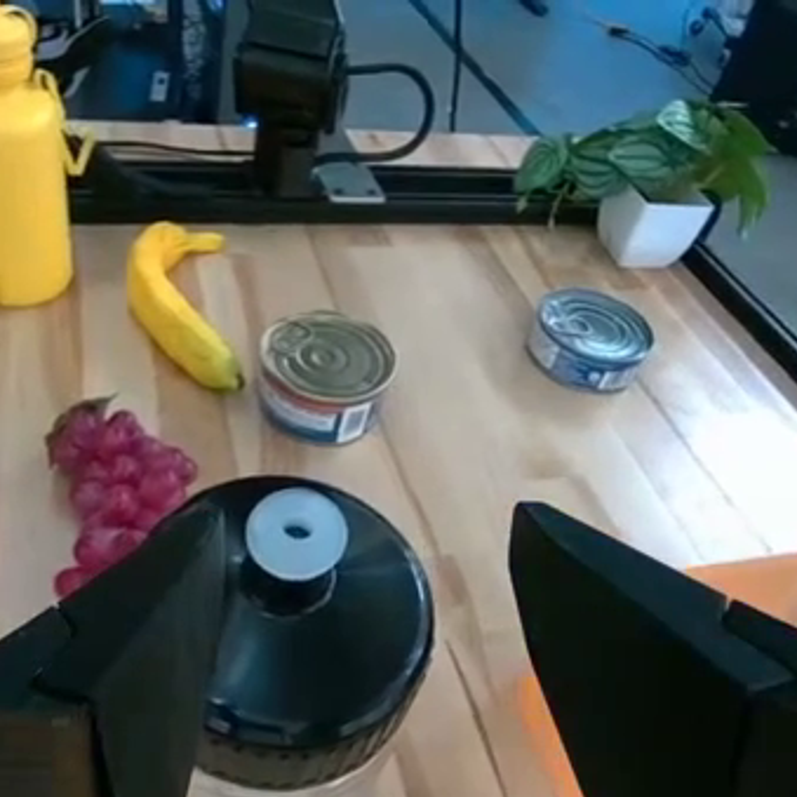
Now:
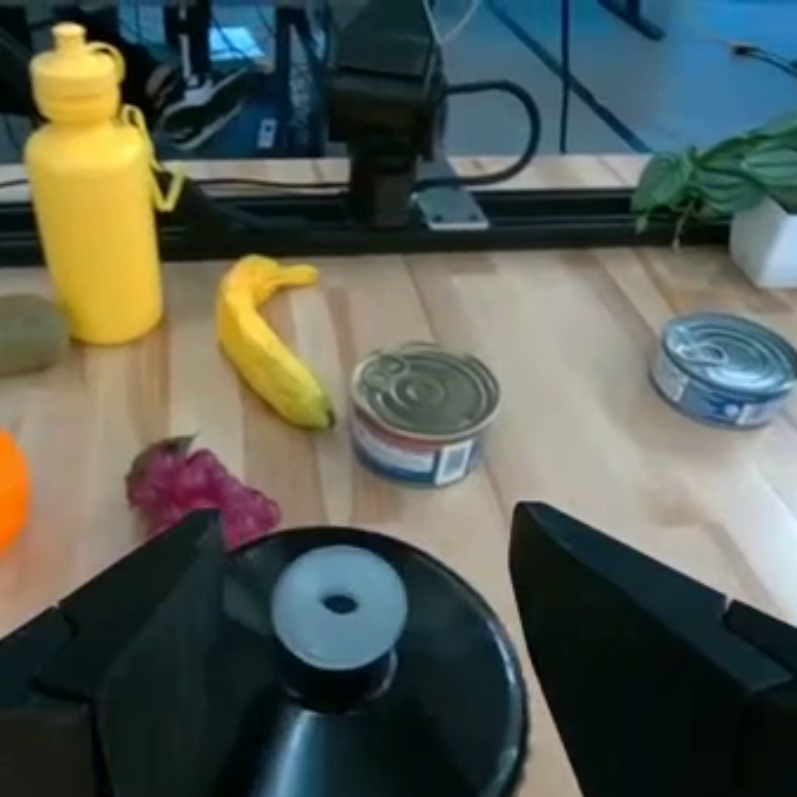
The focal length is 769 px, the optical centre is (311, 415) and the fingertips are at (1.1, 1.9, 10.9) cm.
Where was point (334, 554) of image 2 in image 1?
[291, 495]
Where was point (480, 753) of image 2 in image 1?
[394, 653]
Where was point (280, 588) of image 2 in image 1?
[251, 520]
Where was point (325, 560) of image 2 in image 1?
[285, 499]
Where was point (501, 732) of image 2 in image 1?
[412, 639]
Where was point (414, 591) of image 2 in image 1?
[352, 525]
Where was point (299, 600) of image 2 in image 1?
[267, 529]
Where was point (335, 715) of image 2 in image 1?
[284, 618]
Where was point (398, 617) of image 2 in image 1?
[341, 543]
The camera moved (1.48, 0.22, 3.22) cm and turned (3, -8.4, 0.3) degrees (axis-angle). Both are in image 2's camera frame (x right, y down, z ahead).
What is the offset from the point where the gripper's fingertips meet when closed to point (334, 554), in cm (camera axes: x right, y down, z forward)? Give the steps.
In image 1: (291, 495)
Lens distortion: small
Corrected for the turn = (291, 495) rotated by (-3, 8.4, -0.3) degrees = (405, 537)
Parallax in x = 405 - 334 = 71 px
Pixels from centre = 405 - 311 = 94 px
Depth = (focal length * move right - pixels from centre * move ahead) / parallax = (769 * 1.48 - 94 * 3.22) / 71 = (1138.12 - 302.68) / 71 = 835.44 / 71 = 11.8 cm
Right of the camera = (x - centre x) * depth / focal length = (334 - 311) * 11.8 / 769 = 0.4 cm
Down from the camera = (y - centre y) * depth / focal length = (554 - 415) * 11.8 / 769 = 2.1 cm
From the fingertips = (right, down, depth) - fingertips = (0.4, 2.1, 11.8) - (1.1, 1.9, 10.9) = (-0.7, 0.2, 0.9) cm
Between the fingers? maybe
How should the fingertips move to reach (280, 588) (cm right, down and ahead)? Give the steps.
In image 1: (251, 520)
Lens distortion: small
Corrected for the turn = (251, 520) rotated by (-3, 8.4, -0.3) degrees = (365, 561)
Parallax in x = 365 - 280 = 85 px
Pixels from centre = 365 - 311 = 54 px
Depth = (focal length * move right - pixels from centre * move ahead) / parallax = (769 * 1.48 - 54 * 3.22) / 85 = (1138.12 - 173.88) / 85 = 964.24 / 85 = 11.3 cm
Right of the camera = (x - centre x) * depth / focal length = (280 - 311) * 11.3 / 769 = -0.5 cm
Down from the camera = (y - centre y) * depth / focal length = (588 - 415) * 11.3 / 769 = 2.5 cm
From the fingertips = (right, down, depth) - fingertips = (-0.5, 2.5, 11.3) - (1.1, 1.9, 10.9) = (-1.6, 0.6, 0.4) cm
Between the fingers? yes
